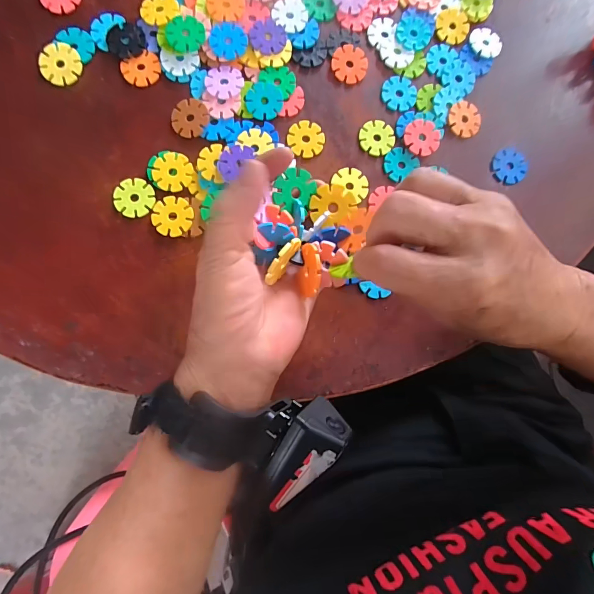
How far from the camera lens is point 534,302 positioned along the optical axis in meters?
0.172

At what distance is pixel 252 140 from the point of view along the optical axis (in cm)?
29.7

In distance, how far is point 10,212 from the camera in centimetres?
26.8

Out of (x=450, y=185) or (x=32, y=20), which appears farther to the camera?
(x=32, y=20)

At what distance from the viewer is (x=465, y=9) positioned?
33.2 cm

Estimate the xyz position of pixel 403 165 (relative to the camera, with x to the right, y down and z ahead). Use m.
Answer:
(0.092, -0.115, 0.314)

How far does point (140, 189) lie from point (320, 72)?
18.6 cm

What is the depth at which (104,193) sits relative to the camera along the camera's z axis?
0.285 meters

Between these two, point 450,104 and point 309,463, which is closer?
point 309,463

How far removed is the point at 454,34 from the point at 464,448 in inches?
14.22

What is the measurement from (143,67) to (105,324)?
215mm

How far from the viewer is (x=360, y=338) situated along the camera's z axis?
0.965 feet

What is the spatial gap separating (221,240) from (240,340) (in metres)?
0.053

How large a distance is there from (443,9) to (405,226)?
29.5 cm

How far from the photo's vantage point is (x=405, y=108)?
0.320 metres

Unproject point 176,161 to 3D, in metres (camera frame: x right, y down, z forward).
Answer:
(-0.098, -0.109, 0.292)

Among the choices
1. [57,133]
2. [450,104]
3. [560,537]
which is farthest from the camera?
[450,104]

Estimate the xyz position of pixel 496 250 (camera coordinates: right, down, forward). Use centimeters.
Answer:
(8.6, -2.0, 15.6)

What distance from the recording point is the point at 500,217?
0.164 meters

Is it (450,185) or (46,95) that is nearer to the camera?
(450,185)

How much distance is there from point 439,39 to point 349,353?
29.6cm

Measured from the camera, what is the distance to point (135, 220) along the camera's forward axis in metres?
0.288

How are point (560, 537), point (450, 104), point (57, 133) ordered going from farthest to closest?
point (450, 104) > point (57, 133) > point (560, 537)
